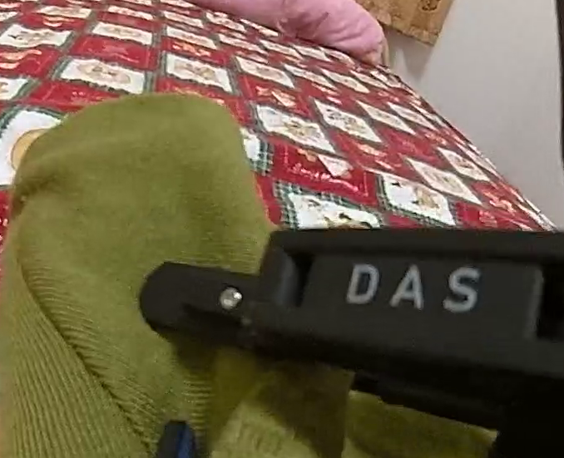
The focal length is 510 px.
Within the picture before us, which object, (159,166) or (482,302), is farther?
(159,166)

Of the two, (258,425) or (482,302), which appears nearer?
(482,302)

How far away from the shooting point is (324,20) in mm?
1124

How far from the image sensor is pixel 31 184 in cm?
16.5

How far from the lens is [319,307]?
0.242 feet

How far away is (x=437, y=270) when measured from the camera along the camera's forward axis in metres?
0.065

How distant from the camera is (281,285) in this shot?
8.1 centimetres

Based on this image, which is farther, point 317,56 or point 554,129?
point 554,129

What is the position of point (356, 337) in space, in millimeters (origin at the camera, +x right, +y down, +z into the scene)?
(10, 14, 68)

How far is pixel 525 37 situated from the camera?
1.772m

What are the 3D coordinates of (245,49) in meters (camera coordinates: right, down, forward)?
(-0.052, -0.283, 0.765)

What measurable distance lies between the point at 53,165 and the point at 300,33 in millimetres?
1058

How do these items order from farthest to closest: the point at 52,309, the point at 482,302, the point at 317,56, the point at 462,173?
the point at 317,56
the point at 462,173
the point at 52,309
the point at 482,302

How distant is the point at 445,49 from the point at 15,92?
5.735ft

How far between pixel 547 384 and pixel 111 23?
0.684m

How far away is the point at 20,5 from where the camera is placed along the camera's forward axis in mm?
620

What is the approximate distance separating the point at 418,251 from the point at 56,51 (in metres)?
0.485

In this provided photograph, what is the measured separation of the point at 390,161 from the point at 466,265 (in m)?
0.500

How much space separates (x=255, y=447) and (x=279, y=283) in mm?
31

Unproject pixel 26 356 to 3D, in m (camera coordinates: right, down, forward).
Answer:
(-0.067, 0.032, 0.119)

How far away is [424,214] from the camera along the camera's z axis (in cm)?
42.4

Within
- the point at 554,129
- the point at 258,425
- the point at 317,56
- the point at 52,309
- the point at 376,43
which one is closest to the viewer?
the point at 258,425

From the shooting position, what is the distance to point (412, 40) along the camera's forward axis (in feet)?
5.725
